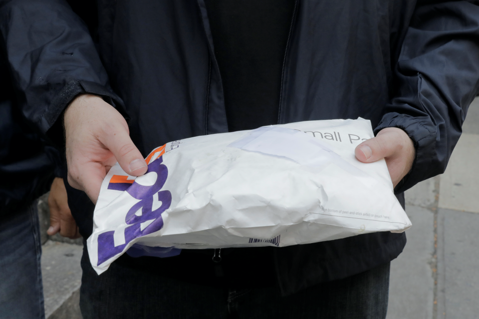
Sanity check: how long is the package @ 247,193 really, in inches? 11.4 inches.
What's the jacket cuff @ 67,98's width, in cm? 8.9 centimetres.
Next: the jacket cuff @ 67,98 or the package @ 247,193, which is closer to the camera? The package.
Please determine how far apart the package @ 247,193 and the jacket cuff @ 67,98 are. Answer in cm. 24.3 centimetres.
